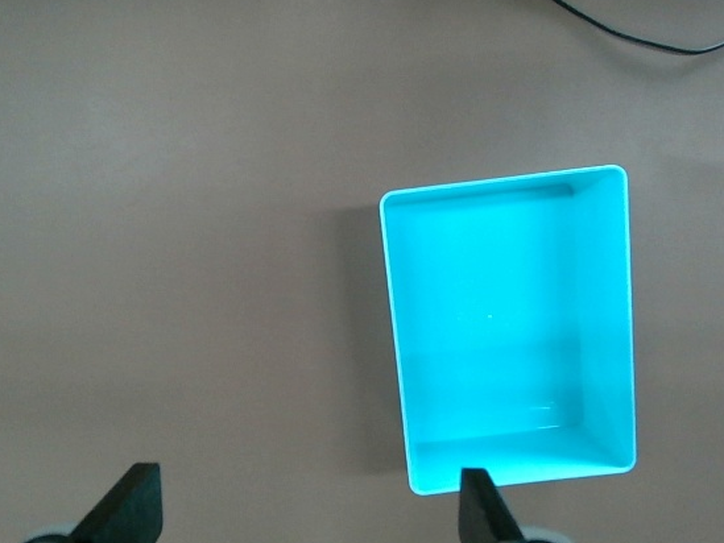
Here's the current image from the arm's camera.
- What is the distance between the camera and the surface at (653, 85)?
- 59.0 centimetres
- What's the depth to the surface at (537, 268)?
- 61.1 centimetres
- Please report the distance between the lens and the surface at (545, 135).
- 59.4 centimetres
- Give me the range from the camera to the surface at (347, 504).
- 64.0 centimetres
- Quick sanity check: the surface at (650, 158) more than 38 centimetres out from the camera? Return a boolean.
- True
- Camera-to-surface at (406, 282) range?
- 60.9 centimetres
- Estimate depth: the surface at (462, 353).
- 62.1 centimetres
